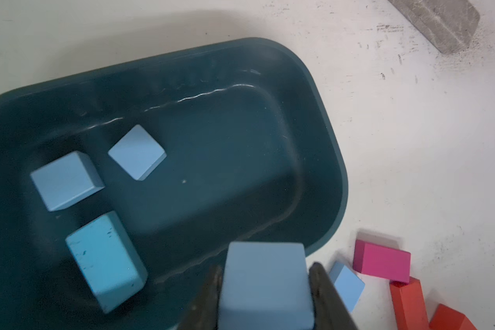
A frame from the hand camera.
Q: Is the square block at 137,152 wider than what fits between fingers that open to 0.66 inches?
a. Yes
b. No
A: a.
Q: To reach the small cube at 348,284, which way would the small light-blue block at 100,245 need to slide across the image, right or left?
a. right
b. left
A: a.
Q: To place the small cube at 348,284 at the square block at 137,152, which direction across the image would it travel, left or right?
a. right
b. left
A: b.
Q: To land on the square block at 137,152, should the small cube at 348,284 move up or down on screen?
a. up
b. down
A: a.
